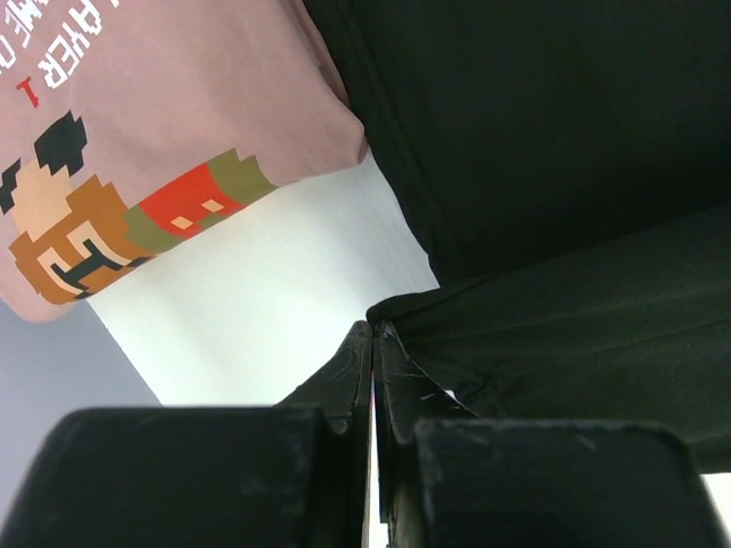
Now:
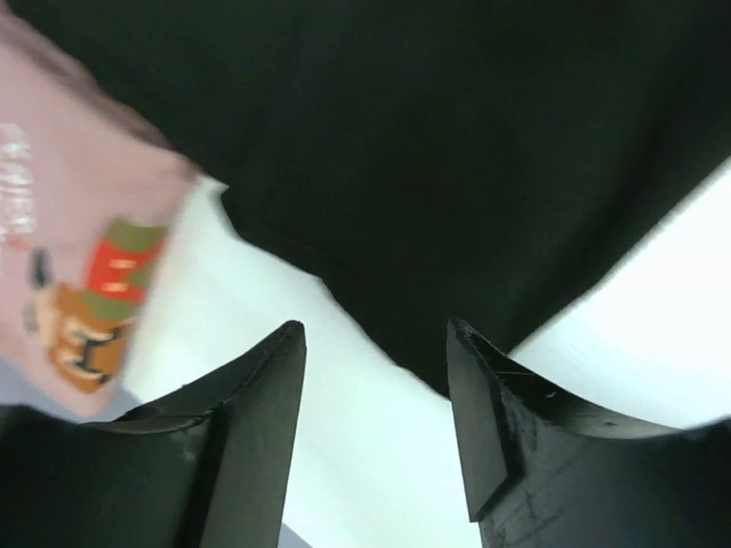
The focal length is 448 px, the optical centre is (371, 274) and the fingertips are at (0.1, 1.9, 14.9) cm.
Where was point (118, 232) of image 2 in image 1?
[232, 171]
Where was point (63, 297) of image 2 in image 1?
[86, 197]
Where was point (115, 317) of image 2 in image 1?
[148, 249]
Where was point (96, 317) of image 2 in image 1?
[125, 240]
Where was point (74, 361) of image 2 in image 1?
[56, 266]
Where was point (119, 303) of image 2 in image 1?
[167, 238]
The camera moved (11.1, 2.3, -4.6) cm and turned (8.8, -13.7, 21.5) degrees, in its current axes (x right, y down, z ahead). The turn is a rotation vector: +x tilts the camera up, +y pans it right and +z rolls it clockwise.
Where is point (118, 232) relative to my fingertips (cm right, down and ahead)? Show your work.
Match in image 1: (232, 171)
Lens distortion: small
Corrected for the turn = (232, 171) rotated by (-8.8, 13.7, -21.5) degrees = (329, 278)
Parallax in x = 329 − 118 = 211 px
Pixels from centre = 329 − 371 = -42 px
Depth = (focal length × move right − pixels from centre × move ahead) ÷ parallax = (448 × 11.1 − (-42) × (-4.6)) ÷ 211 = (4972.8 − 193.2) ÷ 211 = 4779.6 ÷ 211 = 22.7 cm
Right of the camera ≈ -13.0 cm
Down from the camera ≈ -2.2 cm
Offset = (right, down, depth) − fingertips = (-13.0, -2.2, 22.7) − (0.1, 1.9, 14.9) = (-13.1, -4.1, 7.8) cm
If I closed now, would that point be between the fingertips? no
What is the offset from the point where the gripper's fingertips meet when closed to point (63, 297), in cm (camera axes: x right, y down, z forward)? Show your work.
Match in image 1: (86, 197)
Lens distortion: small
Corrected for the turn = (86, 197) rotated by (-8.8, 13.7, -21.5) degrees = (221, 349)
Parallax in x = 221 − 63 = 158 px
Pixels from centre = 221 − 371 = -150 px
Depth = (focal length × move right − pixels from centre × move ahead) ÷ parallax = (448 × 11.1 − (-150) × (-4.6)) ÷ 158 = (4972.8 − 690) ÷ 158 = 4282.8 ÷ 158 = 27.1 cm
Right of the camera ≈ -18.9 cm
Down from the camera ≈ 1.4 cm
Offset = (right, down, depth) − fingertips = (-18.9, 1.4, 27.1) − (0.1, 1.9, 14.9) = (-19.0, -0.5, 12.2) cm
If I closed now, would that point be between the fingertips? no
